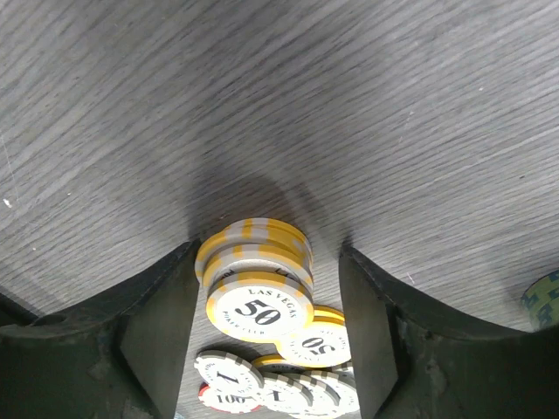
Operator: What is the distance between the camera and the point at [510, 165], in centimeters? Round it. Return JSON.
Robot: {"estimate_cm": 12}
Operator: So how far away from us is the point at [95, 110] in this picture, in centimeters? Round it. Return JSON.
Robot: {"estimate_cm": 11}
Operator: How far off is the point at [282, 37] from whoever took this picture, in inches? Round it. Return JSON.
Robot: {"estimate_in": 4}
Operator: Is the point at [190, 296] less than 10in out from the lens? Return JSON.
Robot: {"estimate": true}
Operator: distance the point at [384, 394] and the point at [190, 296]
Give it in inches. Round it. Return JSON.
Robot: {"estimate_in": 3}
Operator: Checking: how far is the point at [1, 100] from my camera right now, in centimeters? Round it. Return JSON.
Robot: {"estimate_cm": 11}
